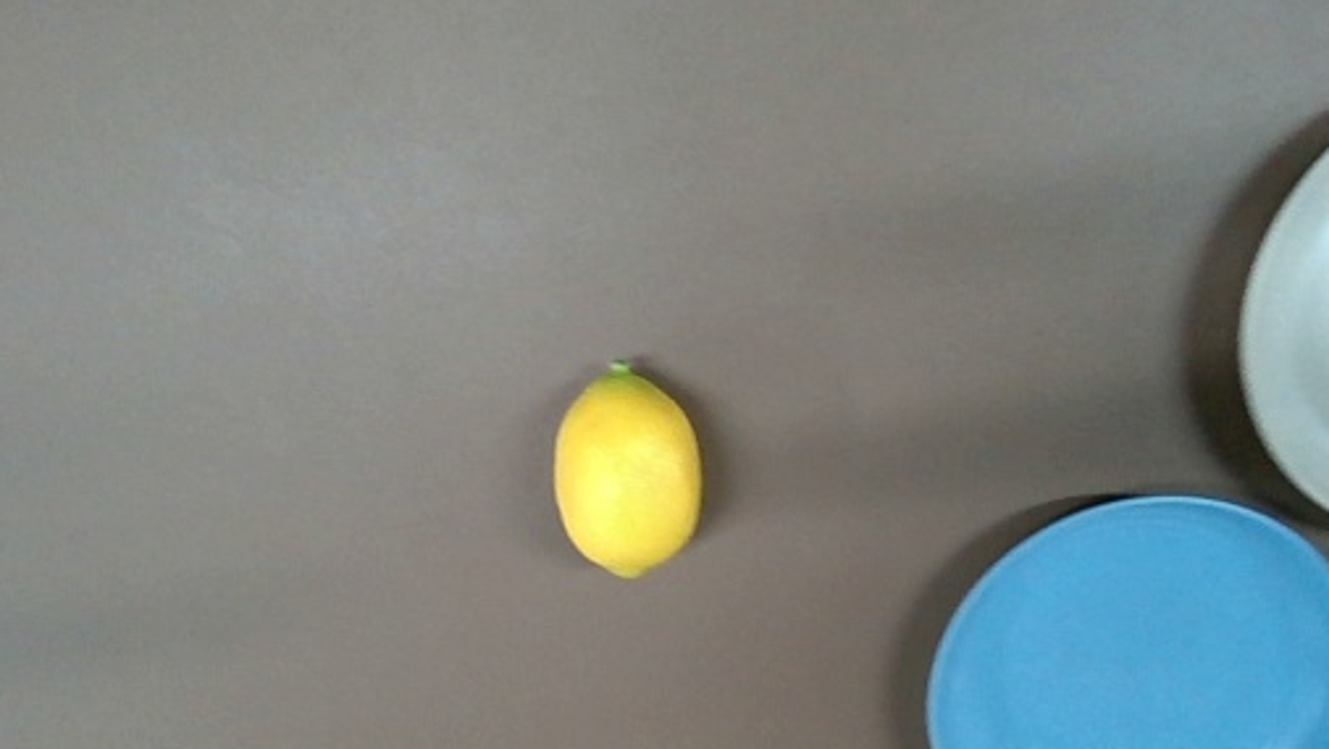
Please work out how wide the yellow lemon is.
63 millimetres.
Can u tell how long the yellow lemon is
90 millimetres.
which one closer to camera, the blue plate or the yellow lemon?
The yellow lemon.
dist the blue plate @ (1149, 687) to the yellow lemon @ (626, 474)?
278 millimetres.
